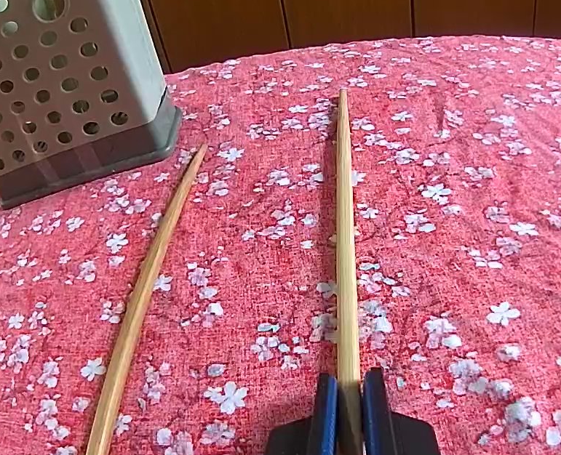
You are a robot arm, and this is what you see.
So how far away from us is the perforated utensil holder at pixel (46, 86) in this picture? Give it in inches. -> 8.0 inches.
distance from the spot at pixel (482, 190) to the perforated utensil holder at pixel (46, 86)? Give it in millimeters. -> 215 millimeters.
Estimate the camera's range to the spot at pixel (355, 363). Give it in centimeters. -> 12.5 centimeters.
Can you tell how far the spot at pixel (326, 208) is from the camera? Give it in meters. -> 0.182 meters.
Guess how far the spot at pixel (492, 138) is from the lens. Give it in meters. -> 0.198 meters.
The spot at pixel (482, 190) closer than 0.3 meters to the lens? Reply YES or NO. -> YES.
